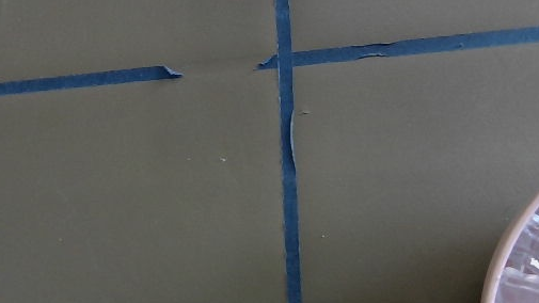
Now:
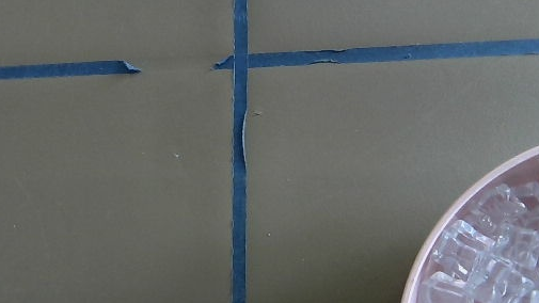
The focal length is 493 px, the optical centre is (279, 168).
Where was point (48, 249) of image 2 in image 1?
[97, 260]
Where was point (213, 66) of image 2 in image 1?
[257, 66]
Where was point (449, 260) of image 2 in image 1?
[521, 255]
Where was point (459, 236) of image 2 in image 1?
[530, 228]
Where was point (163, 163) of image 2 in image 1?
[210, 168]
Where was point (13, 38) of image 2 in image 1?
[50, 49]
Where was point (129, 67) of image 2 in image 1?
[170, 72]
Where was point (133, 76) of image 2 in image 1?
[175, 81]
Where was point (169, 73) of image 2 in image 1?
[211, 75]
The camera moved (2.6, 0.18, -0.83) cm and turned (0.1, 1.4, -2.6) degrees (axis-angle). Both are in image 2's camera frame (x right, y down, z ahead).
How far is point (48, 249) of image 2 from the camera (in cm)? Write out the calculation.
Same point in image 1: (97, 260)
Lens distortion: small
With the camera's turn undone = (97, 260) rotated by (-0.1, -1.4, 2.6) degrees = (79, 253)
Shift in x = 79 - 48 = 31 px
Pixels from centre = 79 - 279 = -200 px
Depth = (focal length * move right - pixels from centre * move ahead) / shift = (493 * 2.6 - (-200) * (-0.83)) / 31 = (1281.8 - 166) / 31 = 1115.8 / 31 = 36.0 cm
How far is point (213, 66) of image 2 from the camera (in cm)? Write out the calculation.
Same point in image 1: (257, 66)
Lens distortion: small
With the camera's turn undone = (257, 66) rotated by (-0.1, -1.4, 2.6) degrees = (250, 66)
Shift in x = 250 - 213 = 37 px
Pixels from centre = 250 - 279 = -29 px
Depth = (focal length * move right - pixels from centre * move ahead) / shift = (493 * 2.6 - (-29) * (-0.83)) / 37 = (1281.8 - 24.07) / 37 = 1257.73 / 37 = 34.0 cm
